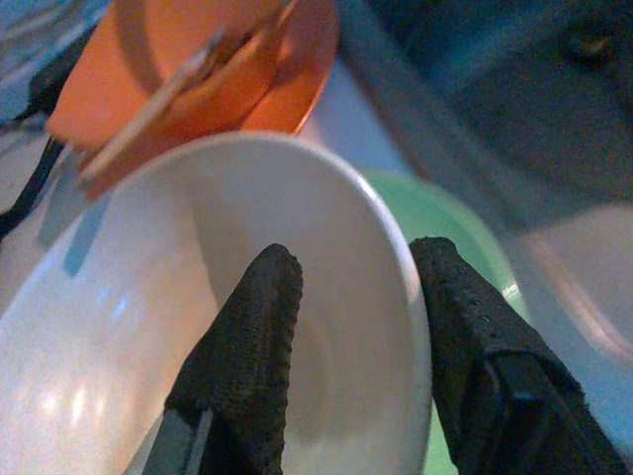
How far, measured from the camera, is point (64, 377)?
0.144 metres

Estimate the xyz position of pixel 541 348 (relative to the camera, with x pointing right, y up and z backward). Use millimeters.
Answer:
(34, -17, -61)

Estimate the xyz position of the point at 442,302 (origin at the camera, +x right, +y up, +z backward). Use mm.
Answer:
(23, -12, -74)

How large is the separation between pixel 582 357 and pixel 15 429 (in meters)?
0.187

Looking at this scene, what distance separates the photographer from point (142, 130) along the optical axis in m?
0.181

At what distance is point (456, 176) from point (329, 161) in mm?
97

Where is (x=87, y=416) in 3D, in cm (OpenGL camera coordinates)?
(-8.4, -6.5, -14.4)

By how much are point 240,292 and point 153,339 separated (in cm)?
10.0

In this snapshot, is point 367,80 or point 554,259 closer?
point 554,259

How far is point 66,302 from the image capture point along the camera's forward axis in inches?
5.83

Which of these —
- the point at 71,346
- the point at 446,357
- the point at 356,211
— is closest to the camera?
the point at 446,357

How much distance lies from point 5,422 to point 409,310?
0.137 metres

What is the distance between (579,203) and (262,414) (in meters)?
0.151

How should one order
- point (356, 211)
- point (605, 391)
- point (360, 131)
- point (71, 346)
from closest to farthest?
point (356, 211) → point (605, 391) → point (71, 346) → point (360, 131)

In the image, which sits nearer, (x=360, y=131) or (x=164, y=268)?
(x=164, y=268)

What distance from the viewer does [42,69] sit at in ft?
1.316

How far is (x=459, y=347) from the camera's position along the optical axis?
67 millimetres

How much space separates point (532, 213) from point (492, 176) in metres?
0.024

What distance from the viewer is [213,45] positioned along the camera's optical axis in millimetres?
280

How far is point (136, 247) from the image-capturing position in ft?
0.507

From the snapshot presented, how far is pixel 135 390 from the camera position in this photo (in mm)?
153

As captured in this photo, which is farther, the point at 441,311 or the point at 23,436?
the point at 23,436

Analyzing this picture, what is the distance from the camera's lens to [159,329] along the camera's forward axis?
160 millimetres
